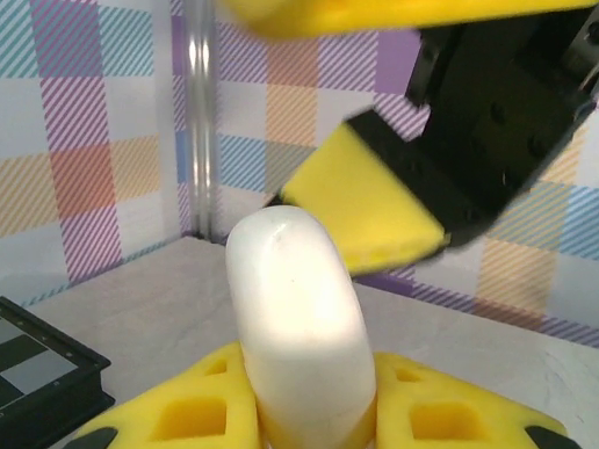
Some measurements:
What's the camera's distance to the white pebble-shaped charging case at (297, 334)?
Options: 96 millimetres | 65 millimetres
65 millimetres
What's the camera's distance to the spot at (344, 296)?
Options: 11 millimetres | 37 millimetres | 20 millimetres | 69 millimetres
69 millimetres
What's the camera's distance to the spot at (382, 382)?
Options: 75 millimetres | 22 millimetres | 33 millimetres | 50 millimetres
75 millimetres
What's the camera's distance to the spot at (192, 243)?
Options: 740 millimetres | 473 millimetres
740 millimetres
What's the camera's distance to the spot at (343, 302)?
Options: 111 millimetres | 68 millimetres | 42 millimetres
68 millimetres
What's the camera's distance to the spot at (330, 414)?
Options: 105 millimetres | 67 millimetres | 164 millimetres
67 millimetres
